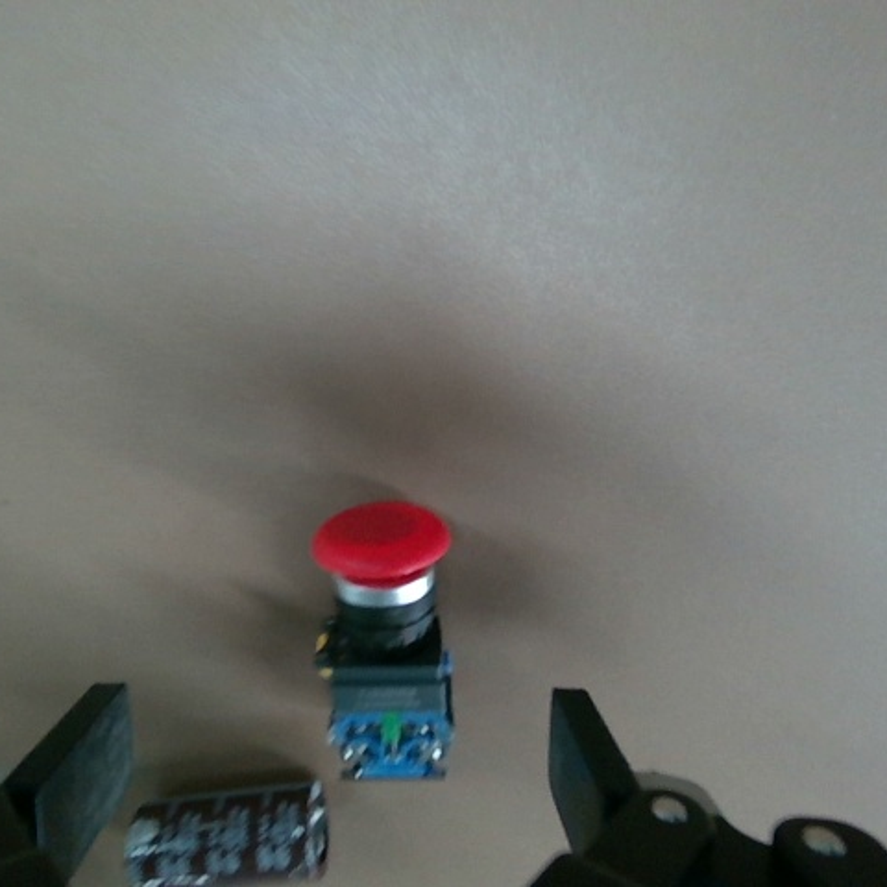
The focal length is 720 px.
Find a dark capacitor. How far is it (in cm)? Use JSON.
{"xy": [226, 843], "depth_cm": 22.7}
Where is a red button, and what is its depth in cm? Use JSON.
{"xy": [381, 553], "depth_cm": 19.5}
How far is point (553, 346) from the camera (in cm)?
20.4
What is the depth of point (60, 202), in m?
0.198
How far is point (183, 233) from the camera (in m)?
0.199
